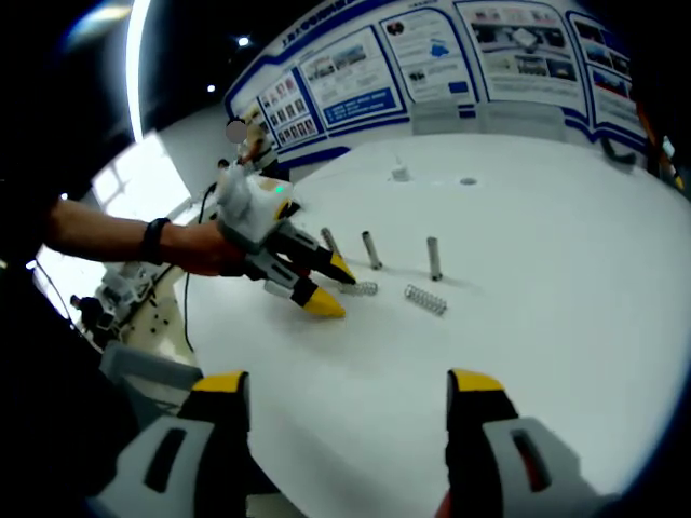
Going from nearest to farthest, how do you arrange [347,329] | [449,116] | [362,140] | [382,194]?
[347,329] → [382,194] → [449,116] → [362,140]

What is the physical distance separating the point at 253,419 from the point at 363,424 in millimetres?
125

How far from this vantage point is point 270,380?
0.754ft

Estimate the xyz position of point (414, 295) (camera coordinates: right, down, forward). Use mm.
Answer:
(74, 32, 251)

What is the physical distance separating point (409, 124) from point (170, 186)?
4.012m

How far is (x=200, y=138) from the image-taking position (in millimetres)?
3152

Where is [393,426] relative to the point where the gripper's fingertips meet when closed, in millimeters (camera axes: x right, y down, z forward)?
(34, 73, 30)

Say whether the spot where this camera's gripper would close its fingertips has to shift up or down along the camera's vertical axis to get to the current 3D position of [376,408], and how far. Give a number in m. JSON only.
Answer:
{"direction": "down", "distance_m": 0.064}

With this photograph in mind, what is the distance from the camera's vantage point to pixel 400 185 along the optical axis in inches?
20.39

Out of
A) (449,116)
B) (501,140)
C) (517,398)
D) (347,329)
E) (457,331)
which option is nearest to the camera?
(517,398)

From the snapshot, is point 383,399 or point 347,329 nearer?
point 383,399

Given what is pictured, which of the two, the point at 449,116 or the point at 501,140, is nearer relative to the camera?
the point at 501,140

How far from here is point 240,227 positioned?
202mm

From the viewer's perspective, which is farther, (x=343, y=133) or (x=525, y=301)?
(x=343, y=133)

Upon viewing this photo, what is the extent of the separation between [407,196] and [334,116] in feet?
8.386

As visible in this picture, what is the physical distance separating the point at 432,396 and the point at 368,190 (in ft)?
1.623

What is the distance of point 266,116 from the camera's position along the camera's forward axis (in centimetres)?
290.5

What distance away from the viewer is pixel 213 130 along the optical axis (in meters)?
3.291

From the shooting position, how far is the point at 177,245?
21.5cm

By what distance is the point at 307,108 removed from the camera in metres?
2.436

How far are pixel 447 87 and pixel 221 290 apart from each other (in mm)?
2205

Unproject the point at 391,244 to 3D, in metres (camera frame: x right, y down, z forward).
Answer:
(0.066, -0.036, 0.349)

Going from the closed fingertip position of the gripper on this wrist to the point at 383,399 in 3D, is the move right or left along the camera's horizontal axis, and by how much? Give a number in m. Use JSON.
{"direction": "right", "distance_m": 0.027}

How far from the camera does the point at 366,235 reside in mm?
284

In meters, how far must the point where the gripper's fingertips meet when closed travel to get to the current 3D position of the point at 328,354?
0.119

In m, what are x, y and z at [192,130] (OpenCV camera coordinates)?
(-3.004, -2.644, 2.975)

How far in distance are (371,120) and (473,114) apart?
1.121 meters
